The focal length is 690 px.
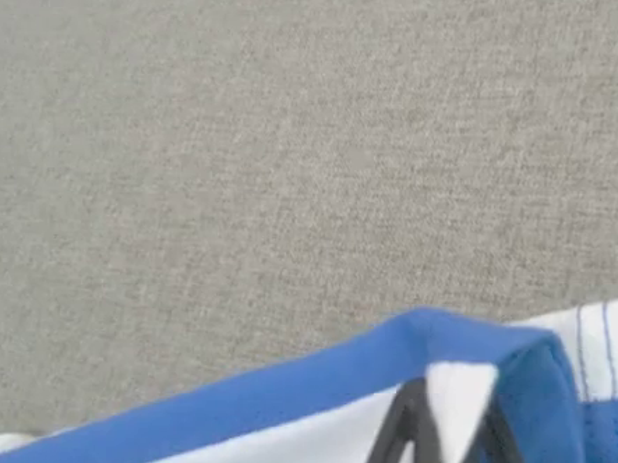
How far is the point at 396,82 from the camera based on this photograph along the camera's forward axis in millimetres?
193

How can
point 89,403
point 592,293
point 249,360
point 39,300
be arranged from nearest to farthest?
1. point 592,293
2. point 249,360
3. point 89,403
4. point 39,300

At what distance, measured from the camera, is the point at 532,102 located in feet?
0.537

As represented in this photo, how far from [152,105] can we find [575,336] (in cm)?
17.7

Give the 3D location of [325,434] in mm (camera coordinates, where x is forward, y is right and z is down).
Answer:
(135, 3, 40)

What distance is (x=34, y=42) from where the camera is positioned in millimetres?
333

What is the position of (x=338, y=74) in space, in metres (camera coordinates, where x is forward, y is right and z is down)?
(0.208, 0.009, -0.044)

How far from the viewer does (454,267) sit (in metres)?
0.156

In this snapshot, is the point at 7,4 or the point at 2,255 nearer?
the point at 2,255

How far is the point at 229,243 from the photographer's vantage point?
0.202m

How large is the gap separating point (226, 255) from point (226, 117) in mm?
50

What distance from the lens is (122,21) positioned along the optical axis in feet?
0.971

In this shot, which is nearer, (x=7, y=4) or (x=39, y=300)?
(x=39, y=300)

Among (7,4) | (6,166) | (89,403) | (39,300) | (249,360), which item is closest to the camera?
(249,360)

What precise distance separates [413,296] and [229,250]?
0.207 feet

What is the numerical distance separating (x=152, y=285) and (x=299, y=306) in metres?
0.057

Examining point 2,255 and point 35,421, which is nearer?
point 35,421

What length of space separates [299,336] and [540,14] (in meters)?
0.101

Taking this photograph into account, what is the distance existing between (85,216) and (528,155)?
0.156 m

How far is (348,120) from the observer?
0.197 m

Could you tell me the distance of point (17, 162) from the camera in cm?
29.3

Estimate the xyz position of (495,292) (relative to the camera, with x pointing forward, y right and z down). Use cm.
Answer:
(14.7, 4.1, 1.3)

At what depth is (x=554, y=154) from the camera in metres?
0.154
